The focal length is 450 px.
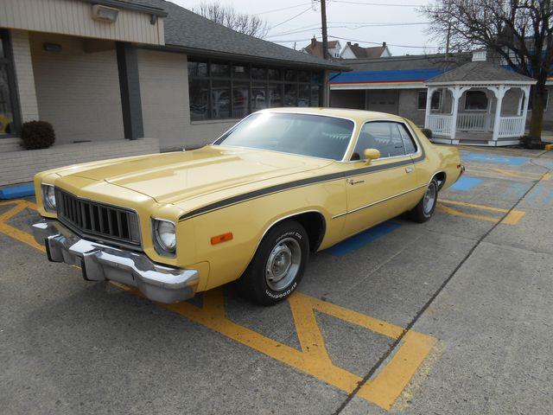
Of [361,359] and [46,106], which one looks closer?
[361,359]

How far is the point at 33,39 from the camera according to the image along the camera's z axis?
1017 centimetres

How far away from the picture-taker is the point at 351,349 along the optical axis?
320cm

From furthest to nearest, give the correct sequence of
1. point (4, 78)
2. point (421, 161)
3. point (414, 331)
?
point (4, 78)
point (421, 161)
point (414, 331)

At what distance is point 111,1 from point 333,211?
296 inches

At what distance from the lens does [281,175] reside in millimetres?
3770

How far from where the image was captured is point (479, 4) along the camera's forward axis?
18250 millimetres

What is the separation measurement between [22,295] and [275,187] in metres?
2.44

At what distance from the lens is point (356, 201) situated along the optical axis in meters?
4.42

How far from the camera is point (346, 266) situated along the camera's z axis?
472 centimetres

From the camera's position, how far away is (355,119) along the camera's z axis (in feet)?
15.7

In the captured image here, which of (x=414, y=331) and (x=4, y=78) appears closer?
(x=414, y=331)

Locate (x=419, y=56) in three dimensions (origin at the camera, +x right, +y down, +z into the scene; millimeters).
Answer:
(10979, -11576, 34344)

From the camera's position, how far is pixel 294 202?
11.9ft

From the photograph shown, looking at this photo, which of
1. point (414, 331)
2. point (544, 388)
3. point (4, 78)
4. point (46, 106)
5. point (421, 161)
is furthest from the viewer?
point (46, 106)

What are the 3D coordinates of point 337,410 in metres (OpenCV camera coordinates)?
(0.35, 1.18, 2.60)

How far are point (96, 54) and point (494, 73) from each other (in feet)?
48.5

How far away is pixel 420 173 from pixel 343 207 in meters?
1.96

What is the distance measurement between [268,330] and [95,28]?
806cm

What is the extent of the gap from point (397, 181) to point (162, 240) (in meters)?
3.08

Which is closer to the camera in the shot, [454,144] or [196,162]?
[196,162]

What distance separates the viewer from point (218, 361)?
9.95ft

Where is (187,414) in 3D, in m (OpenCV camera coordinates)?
(-0.50, 1.17, 2.53)
